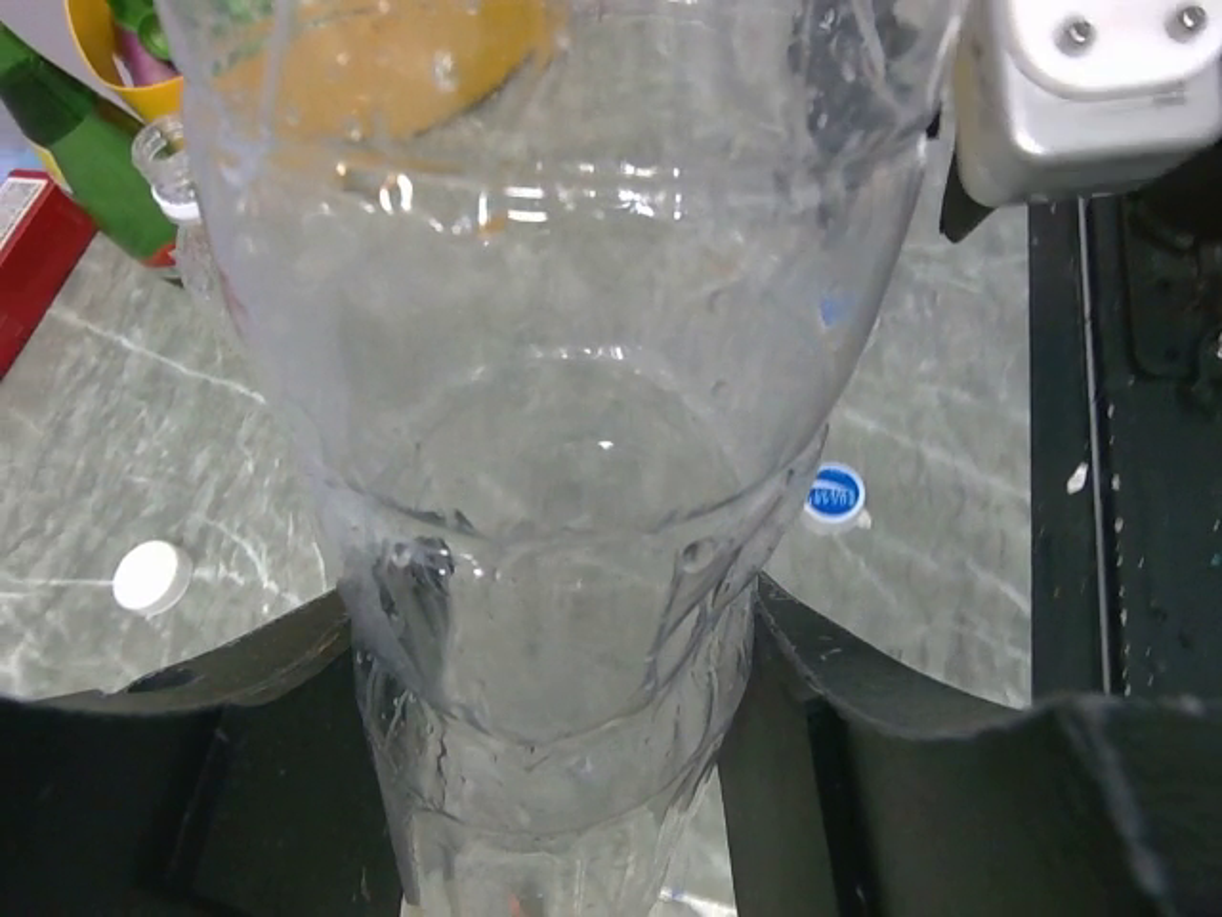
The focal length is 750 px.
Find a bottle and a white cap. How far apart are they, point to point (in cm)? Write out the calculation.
Bottle: at (62, 115), depth ≈ 41.2 cm
White cap: at (149, 583), depth ≈ 40.0 cm
Gap across the image ≈ 26.5 cm
Depth gap = 41.2 − 40.0 = 1.2 cm
Distance = √(gap across the image² + depth gap²) = √(26.5² + 1.2²) = 26.5 cm
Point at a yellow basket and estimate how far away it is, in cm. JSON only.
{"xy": [159, 94], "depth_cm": 42.0}
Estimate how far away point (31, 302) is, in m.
0.524
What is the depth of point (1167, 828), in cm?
3.3
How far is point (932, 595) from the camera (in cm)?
32.9
